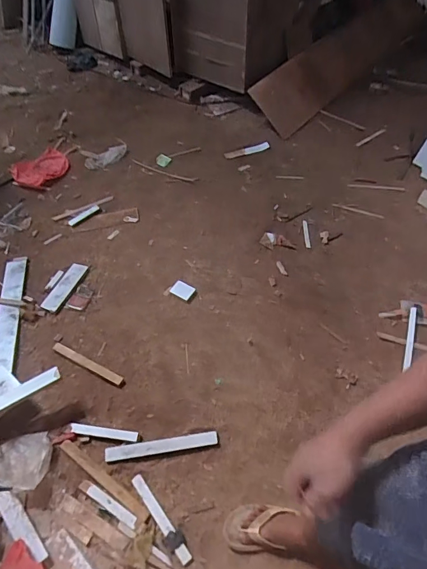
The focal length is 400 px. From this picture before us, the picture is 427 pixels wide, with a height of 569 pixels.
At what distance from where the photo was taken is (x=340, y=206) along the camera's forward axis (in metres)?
2.059

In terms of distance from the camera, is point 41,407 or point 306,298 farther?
point 306,298

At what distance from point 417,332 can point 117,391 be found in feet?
3.801

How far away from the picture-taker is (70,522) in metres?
1.145

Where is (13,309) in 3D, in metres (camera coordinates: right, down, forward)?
(-0.780, 0.097, 1.560)

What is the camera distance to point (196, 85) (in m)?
2.586

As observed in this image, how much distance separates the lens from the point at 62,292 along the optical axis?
1.647 m

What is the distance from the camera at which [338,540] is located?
1.995 feet

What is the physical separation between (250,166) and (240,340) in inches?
43.75

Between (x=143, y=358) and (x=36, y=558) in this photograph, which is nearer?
(x=36, y=558)

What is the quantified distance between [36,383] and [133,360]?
1.099ft

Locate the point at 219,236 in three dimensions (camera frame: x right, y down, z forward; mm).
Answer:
(27, -226, 1861)

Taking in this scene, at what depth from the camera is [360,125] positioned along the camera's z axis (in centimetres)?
256.5

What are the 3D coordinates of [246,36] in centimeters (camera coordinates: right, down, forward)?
(19.8, -147.9, 237.2)

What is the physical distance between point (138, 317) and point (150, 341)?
122 millimetres

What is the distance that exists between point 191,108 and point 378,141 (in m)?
1.173

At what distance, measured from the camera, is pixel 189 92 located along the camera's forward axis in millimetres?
2595

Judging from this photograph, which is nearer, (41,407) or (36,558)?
(36,558)

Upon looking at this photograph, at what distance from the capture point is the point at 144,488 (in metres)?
1.216

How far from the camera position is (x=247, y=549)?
109.9 centimetres

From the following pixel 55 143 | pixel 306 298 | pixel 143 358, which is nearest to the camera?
pixel 143 358

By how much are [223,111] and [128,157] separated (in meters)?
0.676

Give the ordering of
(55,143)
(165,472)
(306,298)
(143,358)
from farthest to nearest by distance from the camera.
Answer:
(55,143)
(306,298)
(143,358)
(165,472)
